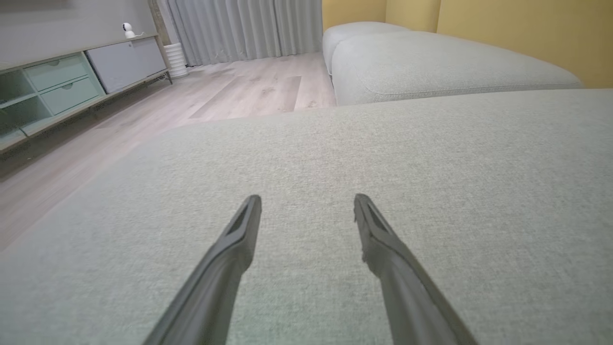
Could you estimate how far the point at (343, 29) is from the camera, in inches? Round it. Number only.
71
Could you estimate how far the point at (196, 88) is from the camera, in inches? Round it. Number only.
86
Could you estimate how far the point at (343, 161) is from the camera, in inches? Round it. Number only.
9
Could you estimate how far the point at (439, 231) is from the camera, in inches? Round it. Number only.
6
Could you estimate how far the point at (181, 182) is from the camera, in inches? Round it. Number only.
10
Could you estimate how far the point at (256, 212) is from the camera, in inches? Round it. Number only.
4
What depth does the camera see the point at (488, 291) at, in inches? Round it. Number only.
5
